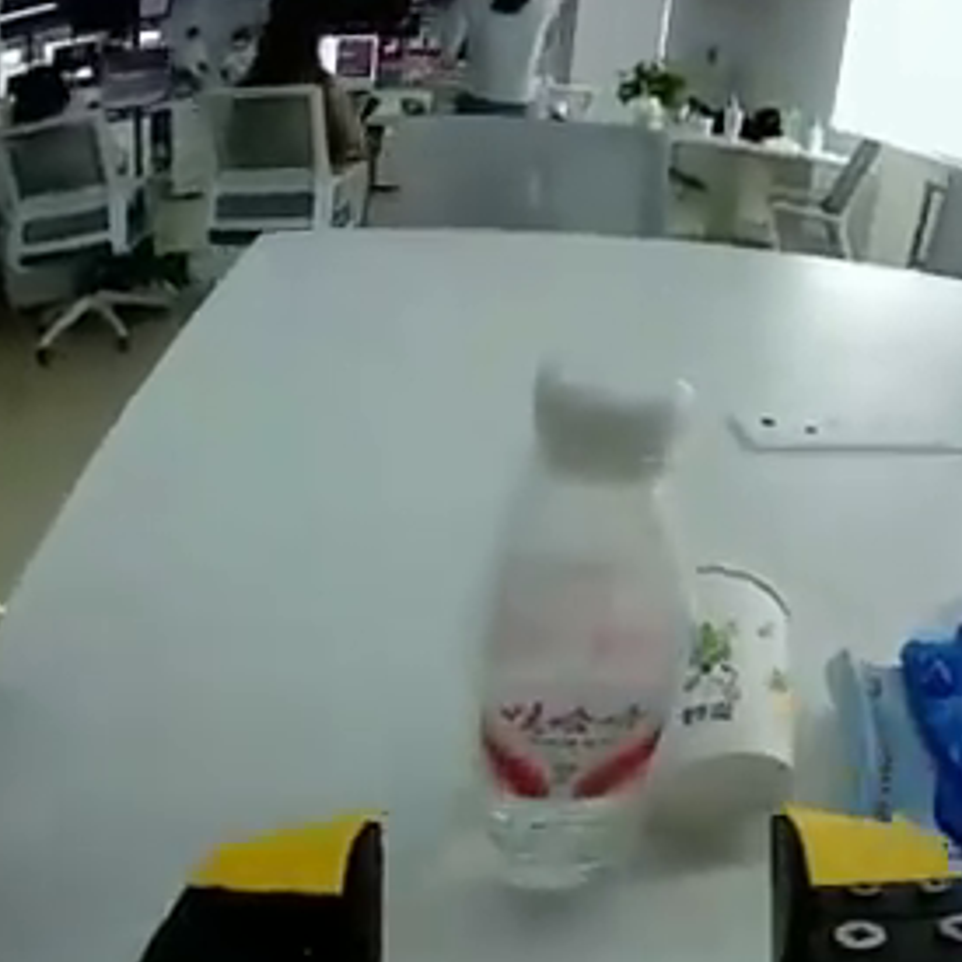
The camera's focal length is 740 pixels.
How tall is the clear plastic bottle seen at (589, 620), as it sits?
It stands 17 cm high.
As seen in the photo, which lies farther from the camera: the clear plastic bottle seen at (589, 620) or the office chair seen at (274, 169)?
The office chair is further.
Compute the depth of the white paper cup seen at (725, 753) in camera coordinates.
22 cm.
